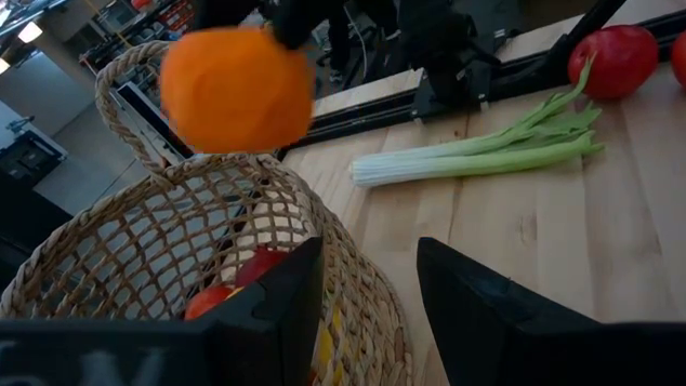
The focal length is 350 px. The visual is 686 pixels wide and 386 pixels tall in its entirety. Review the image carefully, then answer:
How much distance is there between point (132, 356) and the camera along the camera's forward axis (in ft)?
0.11

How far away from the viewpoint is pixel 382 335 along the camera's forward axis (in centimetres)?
27.1

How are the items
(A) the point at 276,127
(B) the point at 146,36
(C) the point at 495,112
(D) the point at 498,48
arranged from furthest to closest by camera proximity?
(B) the point at 146,36
(D) the point at 498,48
(C) the point at 495,112
(A) the point at 276,127

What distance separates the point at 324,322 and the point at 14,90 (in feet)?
18.13

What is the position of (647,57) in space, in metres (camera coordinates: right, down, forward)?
(0.332, -0.148, 0.378)

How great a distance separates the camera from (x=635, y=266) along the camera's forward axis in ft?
0.96

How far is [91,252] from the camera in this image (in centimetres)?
34.5

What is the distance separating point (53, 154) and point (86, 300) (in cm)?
494.3

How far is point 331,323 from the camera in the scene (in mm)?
201

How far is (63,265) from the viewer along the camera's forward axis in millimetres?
318

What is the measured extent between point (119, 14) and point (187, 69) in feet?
16.32

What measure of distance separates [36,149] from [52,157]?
0.557 feet

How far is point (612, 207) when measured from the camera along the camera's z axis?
335mm

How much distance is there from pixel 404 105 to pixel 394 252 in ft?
1.04

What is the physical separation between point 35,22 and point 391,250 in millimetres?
5541

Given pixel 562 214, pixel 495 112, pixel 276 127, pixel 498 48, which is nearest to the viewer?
pixel 276 127

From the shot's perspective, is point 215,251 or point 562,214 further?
point 215,251

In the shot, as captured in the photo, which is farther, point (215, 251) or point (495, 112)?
point (495, 112)

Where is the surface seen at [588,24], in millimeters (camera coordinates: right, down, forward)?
(299, -206, 424)

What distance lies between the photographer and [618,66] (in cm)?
38.4

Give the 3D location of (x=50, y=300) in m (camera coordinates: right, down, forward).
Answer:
(-0.264, 0.097, 0.313)

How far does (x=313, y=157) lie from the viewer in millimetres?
694

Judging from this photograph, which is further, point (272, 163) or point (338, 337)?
point (272, 163)
